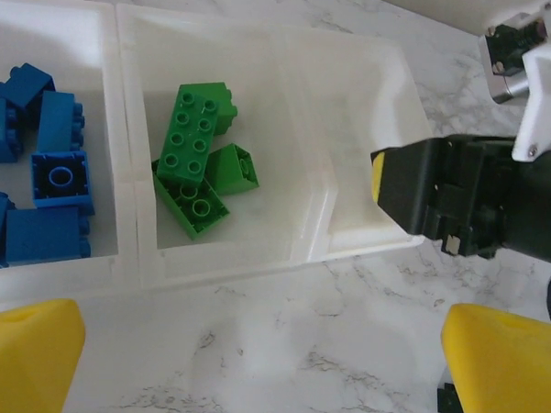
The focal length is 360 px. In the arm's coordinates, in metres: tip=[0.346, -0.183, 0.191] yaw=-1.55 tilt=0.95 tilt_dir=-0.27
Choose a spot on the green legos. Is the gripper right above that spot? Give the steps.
Green legos: pixel (196, 137)
Spot straight below the gripper: (168, 338)
Error right in the image ≈ -0.001 m
Error up in the image ≈ 0.133 m
Image right, in the arm's axes = (cos(yaw), sin(yaw)) = (cos(-1.55), sin(-1.55)) = (0.021, -1.000)
Image up, in the arm's axes = (-sin(yaw), cos(yaw)) = (1.000, 0.021)
Move = error right * image right + error up * image up = -0.001 * (0.021, -1.000) + 0.133 * (1.000, 0.021) = (0.133, 0.004) m
Target = tip + move = (0.346, -0.183) + (0.133, 0.004) = (0.479, -0.179) m
Length of the move = sqrt(0.133^2 + 0.004^2) = 0.133 m
Lined up (within 0.02 m)? 0.133 >= 0.02, so no
